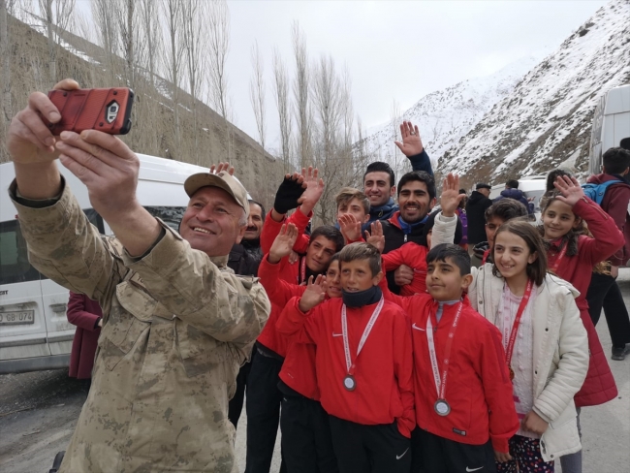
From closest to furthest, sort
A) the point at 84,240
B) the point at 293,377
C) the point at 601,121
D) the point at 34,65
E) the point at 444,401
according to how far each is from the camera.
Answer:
the point at 84,240 → the point at 444,401 → the point at 293,377 → the point at 601,121 → the point at 34,65

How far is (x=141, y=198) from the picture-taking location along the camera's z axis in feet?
14.7

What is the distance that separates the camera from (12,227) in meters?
4.31

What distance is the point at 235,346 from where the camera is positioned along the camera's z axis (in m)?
1.37

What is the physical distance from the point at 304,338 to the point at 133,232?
5.12ft

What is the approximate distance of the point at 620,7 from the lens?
173 ft

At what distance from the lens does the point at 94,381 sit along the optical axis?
1.26m

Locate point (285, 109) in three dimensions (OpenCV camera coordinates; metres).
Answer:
(-1.36, -5.86, 18.09)

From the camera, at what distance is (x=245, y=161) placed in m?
30.1

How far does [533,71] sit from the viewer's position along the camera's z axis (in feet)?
197

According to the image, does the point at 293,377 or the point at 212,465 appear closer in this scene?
the point at 212,465

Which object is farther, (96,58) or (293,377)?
(96,58)

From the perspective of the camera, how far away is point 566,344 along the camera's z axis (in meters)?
2.06

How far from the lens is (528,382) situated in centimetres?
207

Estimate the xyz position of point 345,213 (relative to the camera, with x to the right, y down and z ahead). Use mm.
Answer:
(224, -167, 2883)

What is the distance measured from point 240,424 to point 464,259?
2.56 metres

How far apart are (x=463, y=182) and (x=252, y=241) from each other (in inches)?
1782

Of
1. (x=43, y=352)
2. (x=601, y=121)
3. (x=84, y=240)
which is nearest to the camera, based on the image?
(x=84, y=240)

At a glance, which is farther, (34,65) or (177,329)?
(34,65)

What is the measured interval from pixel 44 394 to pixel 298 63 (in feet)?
52.2

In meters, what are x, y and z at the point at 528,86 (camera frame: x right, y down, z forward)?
(31.37, -21.98, 57.75)

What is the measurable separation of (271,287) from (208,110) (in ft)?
47.1

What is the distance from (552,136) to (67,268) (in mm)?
43647
